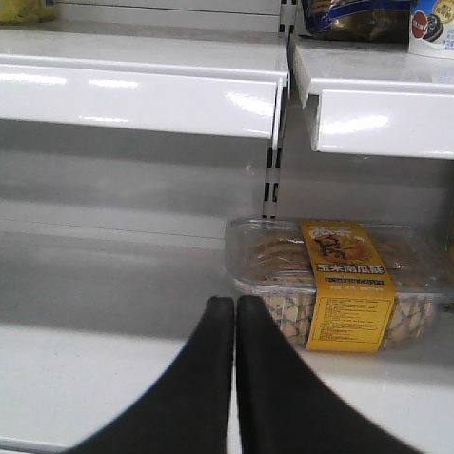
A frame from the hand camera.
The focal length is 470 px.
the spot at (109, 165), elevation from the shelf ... 11.7 centimeters.
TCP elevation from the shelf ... 25.2 centimeters.
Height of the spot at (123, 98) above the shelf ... 28.1 centimeters.
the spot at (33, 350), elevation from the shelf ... 0.0 centimeters.
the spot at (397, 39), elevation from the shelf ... 30.1 centimeters.
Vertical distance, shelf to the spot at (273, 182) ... 11.0 centimeters.
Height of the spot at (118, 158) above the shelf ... 12.8 centimeters.
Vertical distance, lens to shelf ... 32.9 centimeters.
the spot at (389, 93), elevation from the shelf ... 29.3 centimeters.
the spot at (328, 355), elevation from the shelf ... 0.0 centimeters.
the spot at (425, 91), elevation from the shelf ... 29.4 centimeters.
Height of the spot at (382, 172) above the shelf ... 13.4 centimeters.
